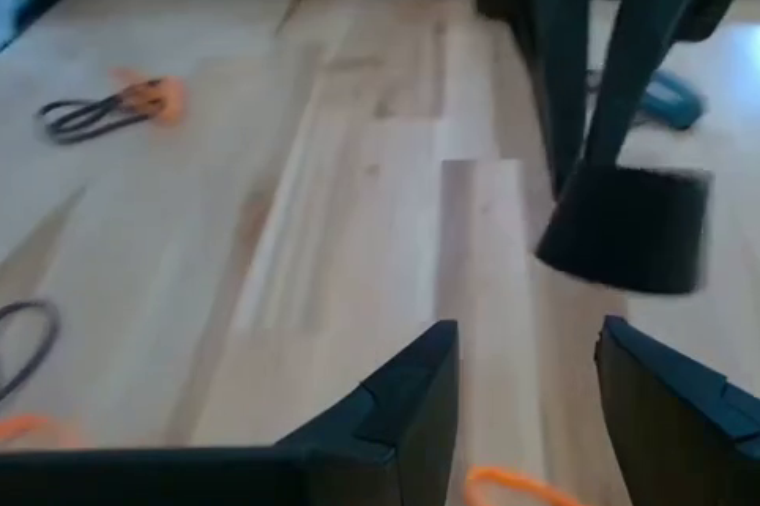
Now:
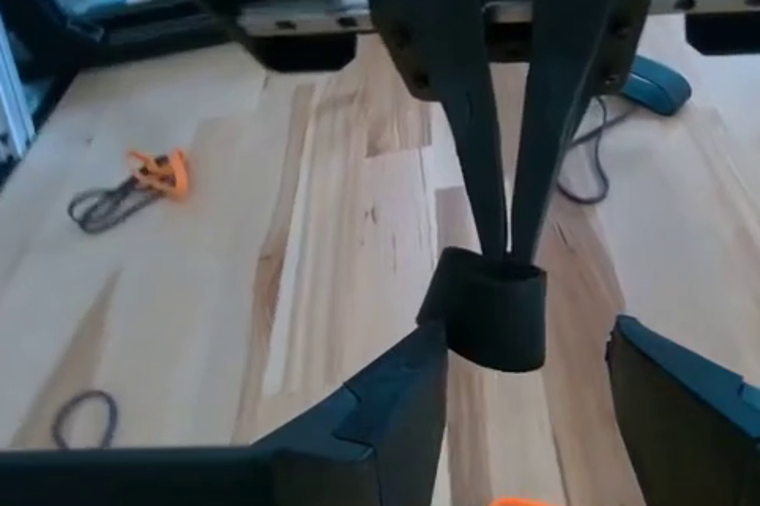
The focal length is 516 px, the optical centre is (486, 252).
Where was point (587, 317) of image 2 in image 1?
[586, 301]
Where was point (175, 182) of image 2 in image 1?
[165, 107]
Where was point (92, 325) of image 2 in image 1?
[45, 233]
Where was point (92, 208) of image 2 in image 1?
[66, 118]
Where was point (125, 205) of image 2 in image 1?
[103, 121]
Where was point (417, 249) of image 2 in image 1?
[416, 213]
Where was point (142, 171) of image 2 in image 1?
[131, 90]
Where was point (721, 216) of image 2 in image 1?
[725, 228]
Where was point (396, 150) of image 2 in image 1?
[406, 116]
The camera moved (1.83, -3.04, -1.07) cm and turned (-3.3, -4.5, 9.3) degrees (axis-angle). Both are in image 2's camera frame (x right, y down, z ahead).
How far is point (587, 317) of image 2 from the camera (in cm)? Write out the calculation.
Same point in image 1: (586, 301)
Lens distortion: small
Without the rotation = (586, 301) rotated by (3.3, 4.5, -9.3) degrees = (633, 252)
Parallax in y = 252 − 317 = -65 px
Pixels from centre = 252 − 252 = 0 px
Depth = (focal length × move down − pixels from centre × move ahead) ÷ parallax = (516 × (-3.04) − 0 × (-1.07)) ÷ (-65) = (-1568.64 − 0) ÷ (-65) = -1568.64 ÷ (-65) = 24.1 cm
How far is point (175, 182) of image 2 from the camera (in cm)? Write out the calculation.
Same point in image 1: (165, 107)
Lens distortion: small
Without the rotation = (165, 107) rotated by (3.3, 4.5, -9.3) degrees = (194, 131)
Parallax in y = 131 − 182 = -51 px
Pixels from centre = 131 − 252 = -121 px
Depth = (focal length × move down − pixels from centre × move ahead) ÷ parallax = (516 × (-3.04) − (-121) × (-1.07)) ÷ (-51) = (-1568.64 − 129.47) ÷ (-51) = -1698.11 ÷ (-51) = 33.3 cm
